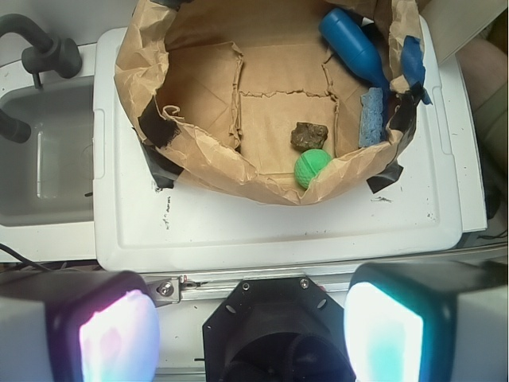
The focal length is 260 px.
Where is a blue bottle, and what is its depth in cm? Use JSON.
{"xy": [339, 31], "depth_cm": 26.8}
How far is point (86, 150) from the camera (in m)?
0.383
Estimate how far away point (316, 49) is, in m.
0.300
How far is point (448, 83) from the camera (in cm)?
29.9
